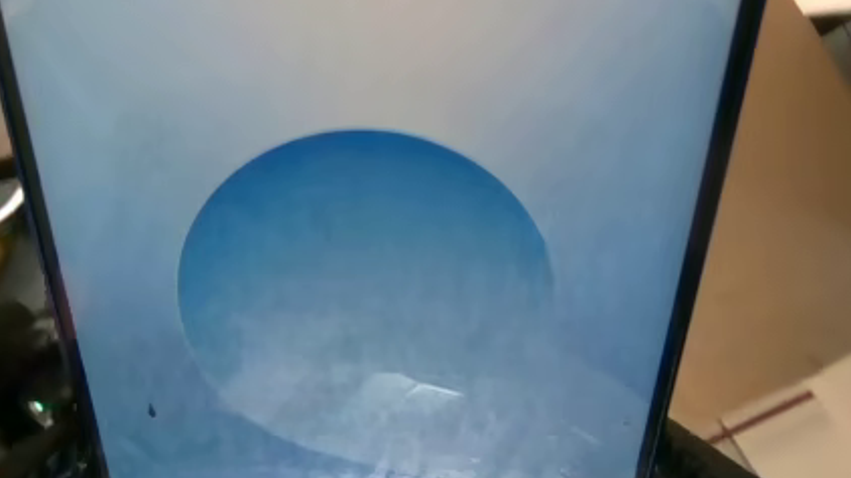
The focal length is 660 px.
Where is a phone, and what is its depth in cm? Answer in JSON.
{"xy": [370, 65], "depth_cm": 6.5}
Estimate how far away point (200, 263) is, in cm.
7.5
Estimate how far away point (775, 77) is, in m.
0.798
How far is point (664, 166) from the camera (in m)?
0.068
